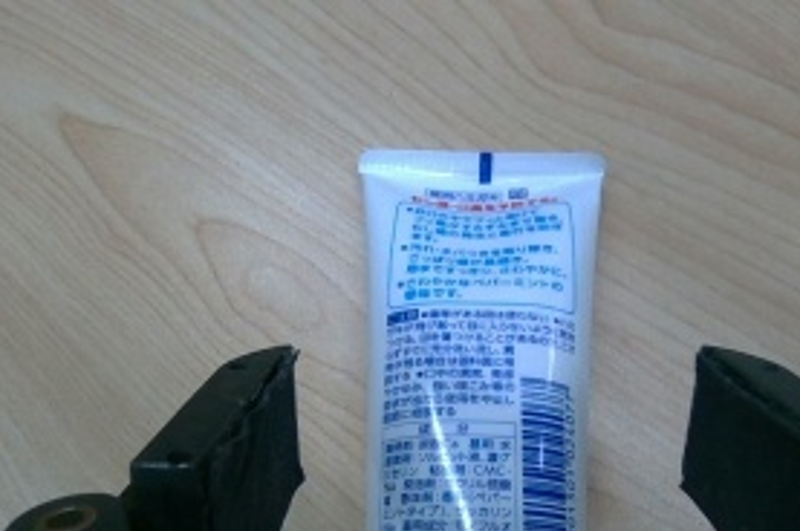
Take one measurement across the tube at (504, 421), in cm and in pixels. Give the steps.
Physical span ≈ 4.2 cm
Edge pixels: (371, 421), (581, 421)
Apparent span = 581 - 371 = 210 px
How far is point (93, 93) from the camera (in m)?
0.181
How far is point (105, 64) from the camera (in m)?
0.184
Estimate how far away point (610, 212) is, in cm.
16.3
